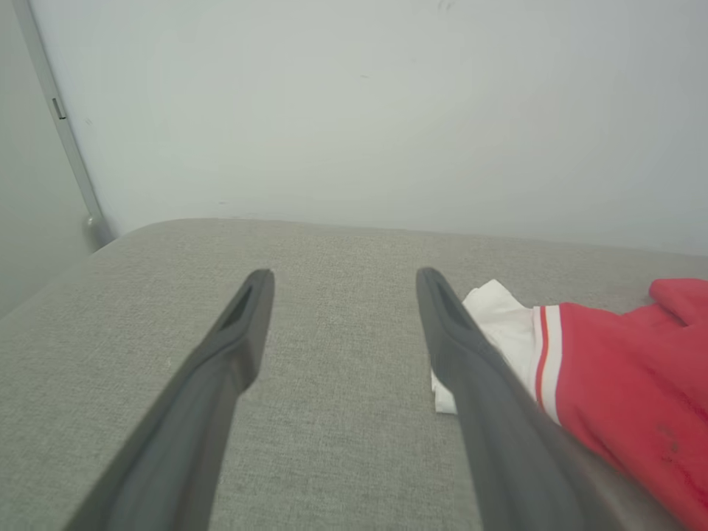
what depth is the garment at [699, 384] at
About 7.5 in.
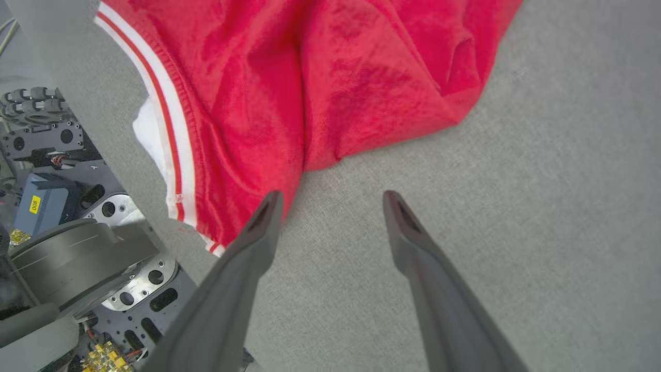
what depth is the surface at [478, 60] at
About 6.7 in.
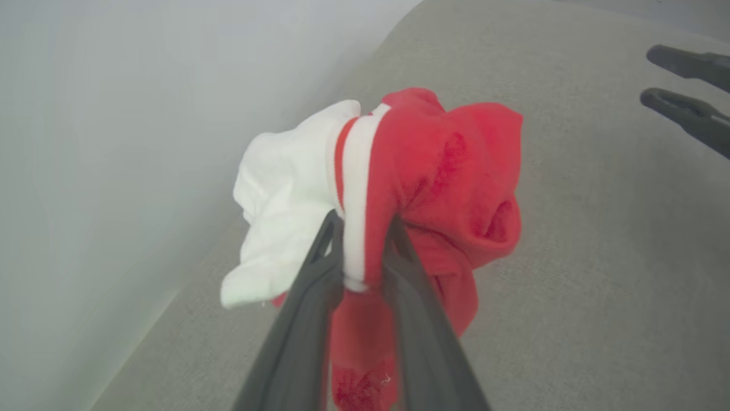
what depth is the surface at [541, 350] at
About 9.5 in.
